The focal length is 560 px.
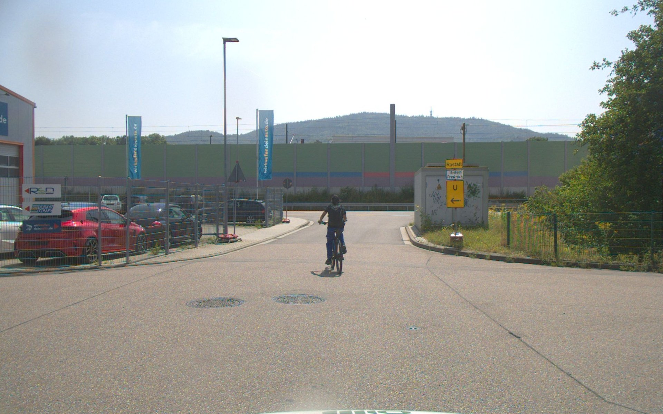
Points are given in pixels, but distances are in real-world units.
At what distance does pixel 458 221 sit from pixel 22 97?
30.9 meters

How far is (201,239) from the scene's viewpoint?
19411mm

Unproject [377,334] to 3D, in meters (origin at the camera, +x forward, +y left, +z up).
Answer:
(6.45, -0.47, -1.44)

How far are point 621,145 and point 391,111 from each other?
4261 centimetres

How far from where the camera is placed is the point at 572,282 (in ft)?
35.6

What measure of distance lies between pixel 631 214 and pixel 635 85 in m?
4.57

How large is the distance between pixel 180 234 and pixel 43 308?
9.63 m

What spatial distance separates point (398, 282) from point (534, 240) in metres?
6.95

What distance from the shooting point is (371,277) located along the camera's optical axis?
11.1 meters

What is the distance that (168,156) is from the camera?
2500 inches

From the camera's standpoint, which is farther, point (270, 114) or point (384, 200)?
point (384, 200)

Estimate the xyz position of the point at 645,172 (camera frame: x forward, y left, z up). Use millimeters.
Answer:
(19765, -10948, 1047)

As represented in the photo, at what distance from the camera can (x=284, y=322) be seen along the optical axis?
6991mm

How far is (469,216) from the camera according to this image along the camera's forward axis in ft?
83.2

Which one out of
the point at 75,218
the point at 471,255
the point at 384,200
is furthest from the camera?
the point at 384,200

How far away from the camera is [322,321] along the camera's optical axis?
7.05m

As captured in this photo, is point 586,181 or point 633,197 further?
point 586,181

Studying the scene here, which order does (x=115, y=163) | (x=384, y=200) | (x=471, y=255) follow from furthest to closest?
(x=115, y=163) > (x=384, y=200) > (x=471, y=255)

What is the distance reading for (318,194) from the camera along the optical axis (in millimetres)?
60961

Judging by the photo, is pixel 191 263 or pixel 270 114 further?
pixel 270 114

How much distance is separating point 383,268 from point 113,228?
6727mm

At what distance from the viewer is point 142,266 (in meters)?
13.6

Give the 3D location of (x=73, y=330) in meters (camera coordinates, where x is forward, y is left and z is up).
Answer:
(6.39, 3.02, -1.39)
